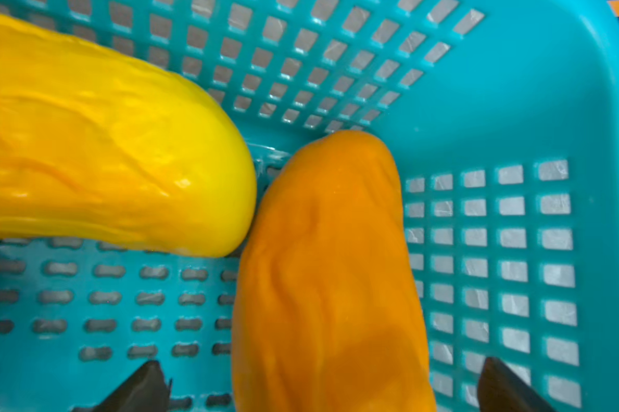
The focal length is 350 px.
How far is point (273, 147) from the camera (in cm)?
16.2
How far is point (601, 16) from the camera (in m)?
0.104
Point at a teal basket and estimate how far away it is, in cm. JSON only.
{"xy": [351, 2], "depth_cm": 9.9}
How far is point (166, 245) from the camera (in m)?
0.107
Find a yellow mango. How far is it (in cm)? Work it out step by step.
Position in the image: (7, 130)
Endpoints: (32, 235), (51, 32)
Size in the image = sqrt((51 - 32)^2 + (235 - 32)^2) = 204 px
True size ≈ 5.0 cm
Depth = focal length * true size / size in the image = 350 * 5.0 / 204 = 8.6 cm
